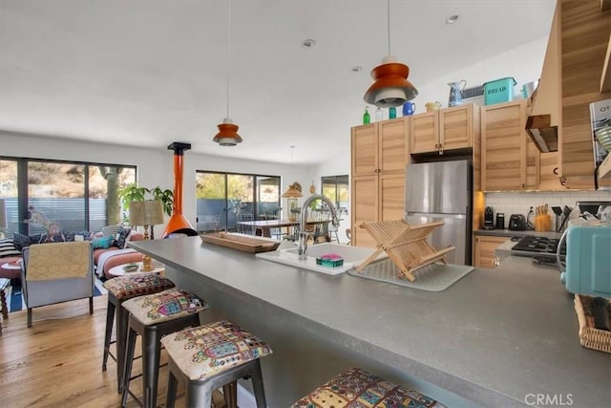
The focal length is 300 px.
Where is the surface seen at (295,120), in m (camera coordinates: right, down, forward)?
(-0.18, -1.50, 5.34)

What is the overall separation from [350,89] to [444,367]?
13.4 ft

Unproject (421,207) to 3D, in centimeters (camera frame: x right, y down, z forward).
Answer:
(130, 4, 332)

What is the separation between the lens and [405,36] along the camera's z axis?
2.88 metres

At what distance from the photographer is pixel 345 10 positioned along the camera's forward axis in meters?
2.43

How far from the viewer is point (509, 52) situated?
334 cm

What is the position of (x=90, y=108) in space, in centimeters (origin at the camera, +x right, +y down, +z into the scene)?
(-293, -130, 403)

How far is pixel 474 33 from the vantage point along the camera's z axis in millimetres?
2941

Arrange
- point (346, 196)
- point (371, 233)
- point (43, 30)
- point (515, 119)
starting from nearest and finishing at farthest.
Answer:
point (371, 233)
point (43, 30)
point (515, 119)
point (346, 196)

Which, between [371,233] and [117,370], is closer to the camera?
[371,233]

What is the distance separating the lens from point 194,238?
8.06ft

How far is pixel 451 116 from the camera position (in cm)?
322

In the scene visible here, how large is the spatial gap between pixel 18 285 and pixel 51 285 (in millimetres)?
1914

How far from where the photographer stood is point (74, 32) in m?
2.49

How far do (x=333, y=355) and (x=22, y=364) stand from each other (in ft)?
8.15

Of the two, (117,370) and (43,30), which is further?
(43,30)

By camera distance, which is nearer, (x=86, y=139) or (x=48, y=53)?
(x=48, y=53)

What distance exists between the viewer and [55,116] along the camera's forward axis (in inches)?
164

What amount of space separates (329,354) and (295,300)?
1.52 feet

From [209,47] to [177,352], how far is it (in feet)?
9.00

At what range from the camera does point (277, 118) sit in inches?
202

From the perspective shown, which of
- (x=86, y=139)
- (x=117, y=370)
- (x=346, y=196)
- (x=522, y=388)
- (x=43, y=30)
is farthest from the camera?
(x=346, y=196)

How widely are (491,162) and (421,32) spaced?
1527 mm
